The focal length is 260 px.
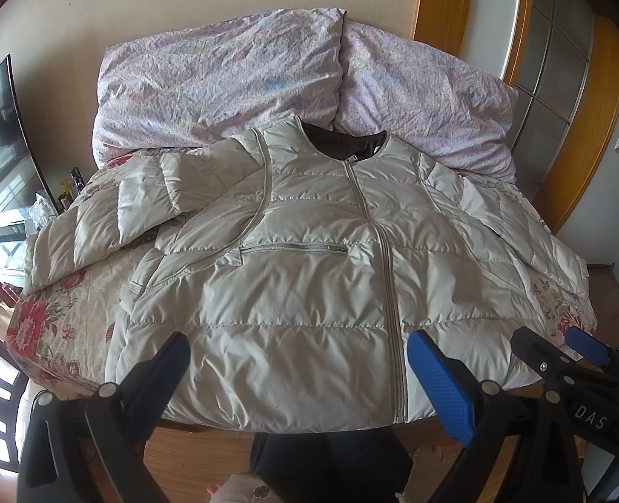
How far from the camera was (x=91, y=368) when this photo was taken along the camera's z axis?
19.9cm

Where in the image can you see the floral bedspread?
(59, 324)

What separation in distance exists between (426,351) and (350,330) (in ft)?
0.48

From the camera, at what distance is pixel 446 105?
0.50m

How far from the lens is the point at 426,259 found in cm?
30.4

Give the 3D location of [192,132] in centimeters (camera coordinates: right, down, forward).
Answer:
(-25.5, -26.7, 49.5)

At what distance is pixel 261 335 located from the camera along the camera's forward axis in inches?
8.50

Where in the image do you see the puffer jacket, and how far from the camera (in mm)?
(302, 282), 252 mm

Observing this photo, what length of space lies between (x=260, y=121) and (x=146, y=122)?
0.28 meters

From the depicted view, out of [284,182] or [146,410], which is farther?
[284,182]

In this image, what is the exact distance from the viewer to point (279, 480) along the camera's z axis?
0.30 m

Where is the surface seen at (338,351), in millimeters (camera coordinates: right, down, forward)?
(26, 88, 220)

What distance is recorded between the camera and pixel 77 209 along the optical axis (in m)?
0.36

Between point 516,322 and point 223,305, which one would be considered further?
point 516,322

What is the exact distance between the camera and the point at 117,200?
349 millimetres

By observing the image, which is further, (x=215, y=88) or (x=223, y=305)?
(x=215, y=88)

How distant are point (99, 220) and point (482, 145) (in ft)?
2.83

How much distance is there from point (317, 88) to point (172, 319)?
527 mm

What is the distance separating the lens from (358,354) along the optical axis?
22.2 cm
